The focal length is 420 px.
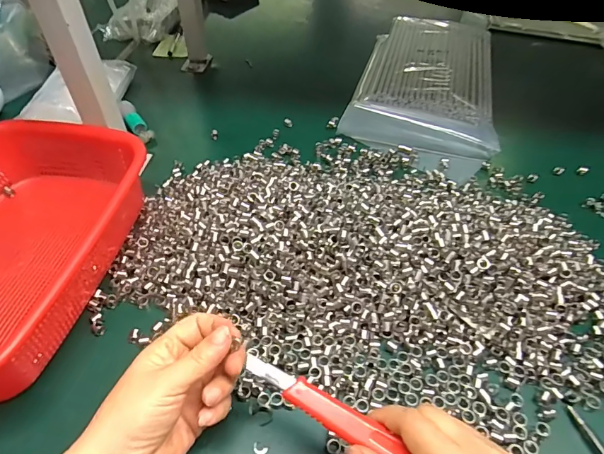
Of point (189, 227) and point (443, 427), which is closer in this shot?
point (443, 427)

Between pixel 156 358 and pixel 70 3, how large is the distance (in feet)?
1.080

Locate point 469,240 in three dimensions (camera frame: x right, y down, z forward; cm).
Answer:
(15.7, 1.3, 39.4)

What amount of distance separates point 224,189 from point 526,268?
12.29 inches

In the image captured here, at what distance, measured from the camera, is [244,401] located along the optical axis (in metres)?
0.331

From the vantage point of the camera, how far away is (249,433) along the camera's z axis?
317 mm

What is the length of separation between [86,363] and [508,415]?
1.136 feet

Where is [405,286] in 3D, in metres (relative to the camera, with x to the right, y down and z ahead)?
(0.093, 0.054, 0.377)

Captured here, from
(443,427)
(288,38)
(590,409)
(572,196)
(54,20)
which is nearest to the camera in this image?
(443,427)

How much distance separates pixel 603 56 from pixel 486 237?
2.037ft

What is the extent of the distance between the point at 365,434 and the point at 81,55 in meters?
0.418

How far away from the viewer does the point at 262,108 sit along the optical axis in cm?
76.3

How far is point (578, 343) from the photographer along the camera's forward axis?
1.182 ft

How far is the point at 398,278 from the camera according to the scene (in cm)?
38.3

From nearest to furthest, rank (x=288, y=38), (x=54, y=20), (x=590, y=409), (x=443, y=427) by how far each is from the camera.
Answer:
(x=443, y=427)
(x=590, y=409)
(x=54, y=20)
(x=288, y=38)

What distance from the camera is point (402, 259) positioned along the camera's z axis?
0.388 meters

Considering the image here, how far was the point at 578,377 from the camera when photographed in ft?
1.113

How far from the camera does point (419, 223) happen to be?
0.410 m

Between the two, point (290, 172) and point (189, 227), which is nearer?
point (189, 227)

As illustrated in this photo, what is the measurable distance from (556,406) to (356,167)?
1.069 feet

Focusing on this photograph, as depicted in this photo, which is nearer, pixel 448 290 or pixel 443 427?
pixel 443 427

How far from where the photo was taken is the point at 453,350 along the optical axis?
0.352 metres

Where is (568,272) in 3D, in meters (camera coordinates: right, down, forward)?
(0.247, 0.042, 0.388)
